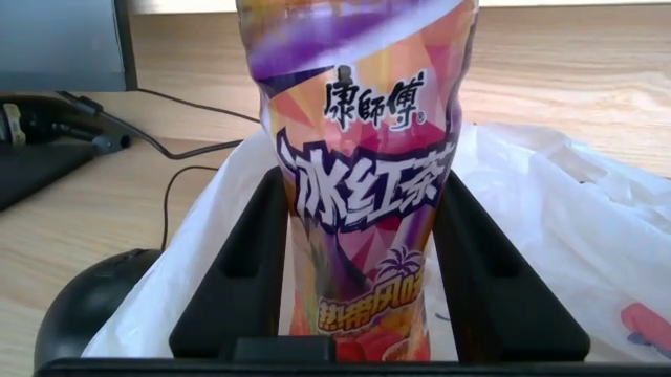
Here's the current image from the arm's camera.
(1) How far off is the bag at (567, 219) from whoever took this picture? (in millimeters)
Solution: 199 mm
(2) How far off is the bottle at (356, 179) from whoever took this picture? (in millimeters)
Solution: 83 mm
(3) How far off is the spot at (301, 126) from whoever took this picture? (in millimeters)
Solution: 81 mm
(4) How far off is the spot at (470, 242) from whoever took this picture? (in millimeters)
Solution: 90 mm
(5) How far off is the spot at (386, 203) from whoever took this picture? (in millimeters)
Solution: 88 mm
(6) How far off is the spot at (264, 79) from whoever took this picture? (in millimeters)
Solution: 82 mm
